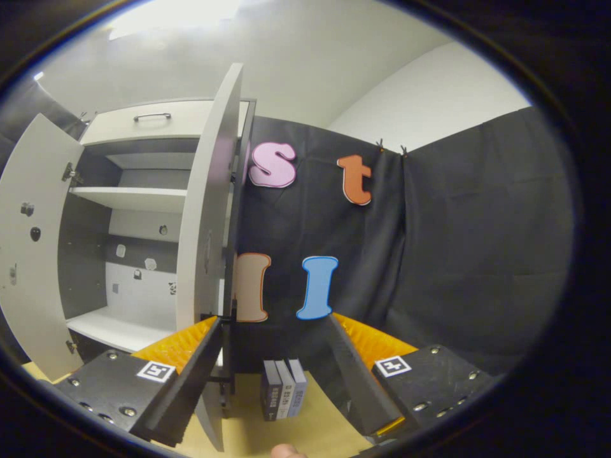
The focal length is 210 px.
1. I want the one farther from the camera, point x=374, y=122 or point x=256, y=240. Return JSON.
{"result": "point x=374, y=122"}
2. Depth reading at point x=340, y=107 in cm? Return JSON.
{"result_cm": 192.1}
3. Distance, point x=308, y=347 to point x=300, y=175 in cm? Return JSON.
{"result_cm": 82.1}
